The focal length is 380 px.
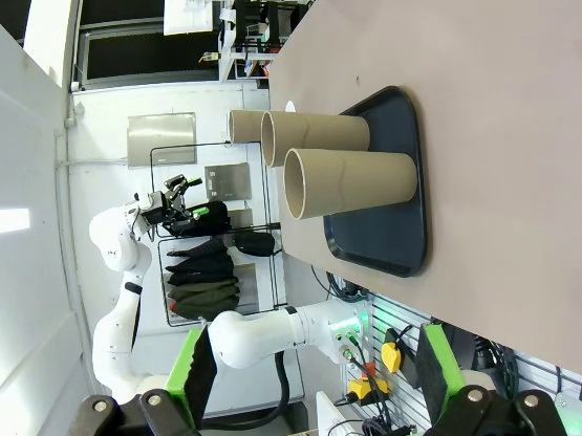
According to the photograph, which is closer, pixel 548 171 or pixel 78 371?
pixel 548 171

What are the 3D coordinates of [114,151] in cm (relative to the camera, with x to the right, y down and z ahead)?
(-191.9, -73.0, 381.9)

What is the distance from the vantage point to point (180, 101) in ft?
13.201

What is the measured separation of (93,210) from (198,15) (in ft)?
7.512

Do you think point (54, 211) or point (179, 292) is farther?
point (179, 292)

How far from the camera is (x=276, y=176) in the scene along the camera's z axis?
422.7 centimetres

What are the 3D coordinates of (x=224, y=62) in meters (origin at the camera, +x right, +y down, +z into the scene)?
(-0.611, -1.426, 3.271)

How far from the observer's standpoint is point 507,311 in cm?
33.7

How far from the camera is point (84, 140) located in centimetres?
370.7

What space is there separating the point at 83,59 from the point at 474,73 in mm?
4505

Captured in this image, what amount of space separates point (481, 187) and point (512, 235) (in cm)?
6.3

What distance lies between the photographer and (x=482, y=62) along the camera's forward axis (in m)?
0.334

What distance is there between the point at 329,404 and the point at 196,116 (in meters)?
3.620

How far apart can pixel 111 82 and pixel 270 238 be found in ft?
8.321

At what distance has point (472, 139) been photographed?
0.370 m

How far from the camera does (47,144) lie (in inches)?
123.92

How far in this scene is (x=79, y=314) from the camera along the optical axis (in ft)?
11.571

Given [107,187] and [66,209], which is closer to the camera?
[66,209]

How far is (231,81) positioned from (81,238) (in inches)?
95.83

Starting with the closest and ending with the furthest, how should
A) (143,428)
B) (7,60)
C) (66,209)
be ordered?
(143,428) < (7,60) < (66,209)

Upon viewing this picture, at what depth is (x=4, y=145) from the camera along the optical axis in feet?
7.473

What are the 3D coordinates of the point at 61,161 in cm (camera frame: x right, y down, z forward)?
(-238.4, -59.1, 344.2)

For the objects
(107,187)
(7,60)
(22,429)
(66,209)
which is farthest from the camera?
(107,187)
